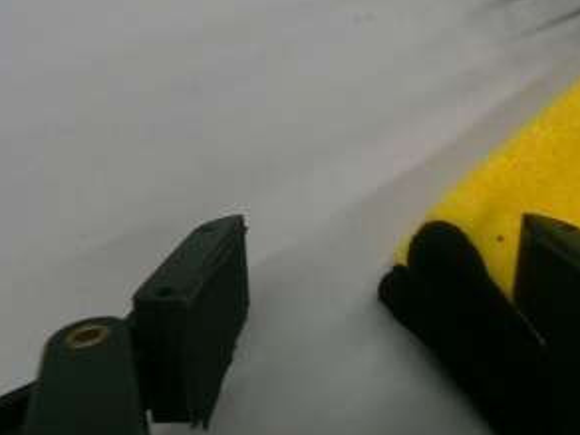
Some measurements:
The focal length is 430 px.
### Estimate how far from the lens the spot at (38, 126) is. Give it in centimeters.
14 centimeters

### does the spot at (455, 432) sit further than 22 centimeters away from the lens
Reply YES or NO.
NO

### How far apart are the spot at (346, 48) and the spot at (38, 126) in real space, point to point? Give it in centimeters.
11 centimeters

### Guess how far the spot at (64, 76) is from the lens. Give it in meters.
0.15 meters

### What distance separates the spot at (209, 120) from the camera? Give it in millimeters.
143 millimeters

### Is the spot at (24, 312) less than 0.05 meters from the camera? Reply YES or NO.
NO

